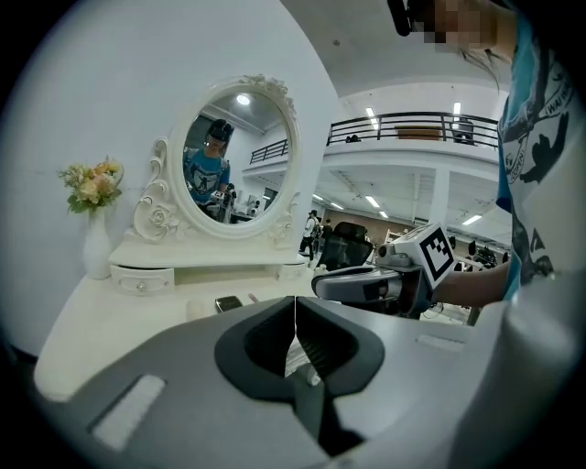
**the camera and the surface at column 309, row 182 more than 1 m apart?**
No.

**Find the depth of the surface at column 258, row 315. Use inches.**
Approximately 2.9 in.

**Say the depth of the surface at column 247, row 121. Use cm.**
Approximately 45.8 cm.

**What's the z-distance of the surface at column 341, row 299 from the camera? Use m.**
Approximately 0.157 m.

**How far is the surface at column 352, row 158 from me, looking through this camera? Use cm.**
Approximately 248.3 cm.

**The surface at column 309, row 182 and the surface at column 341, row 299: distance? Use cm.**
Approximately 70.1 cm.

